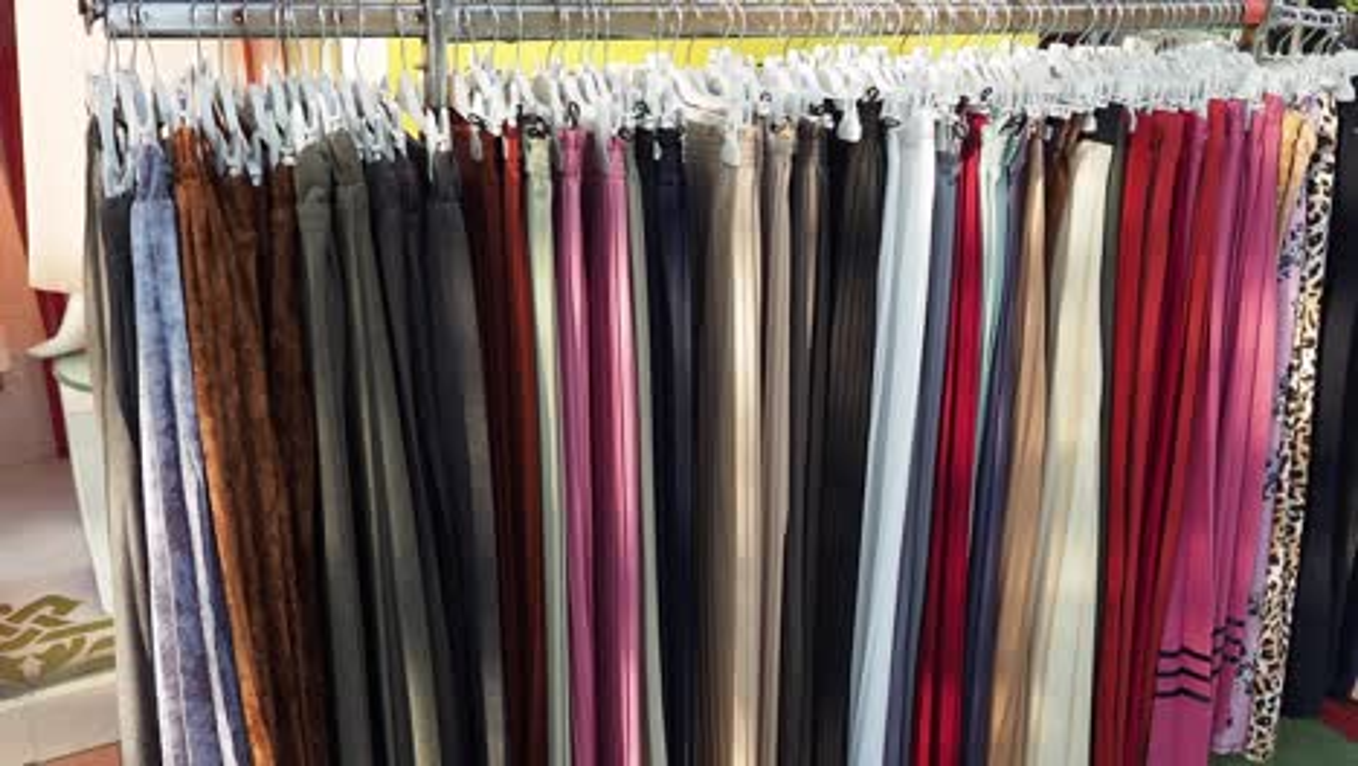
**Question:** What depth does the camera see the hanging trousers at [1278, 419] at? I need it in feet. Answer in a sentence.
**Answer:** From the look of it, the hanging trousers at [1278, 419] are 9.3 ft from the camera.

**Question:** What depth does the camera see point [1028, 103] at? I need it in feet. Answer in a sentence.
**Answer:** From the look of it, point [1028, 103] is 8.2 ft from the camera.

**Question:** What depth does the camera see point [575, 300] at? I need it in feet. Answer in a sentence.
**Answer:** From the look of it, point [575, 300] is 7.5 ft from the camera.

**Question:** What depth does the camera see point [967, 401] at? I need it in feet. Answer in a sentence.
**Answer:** From the look of it, point [967, 401] is 8.3 ft from the camera.

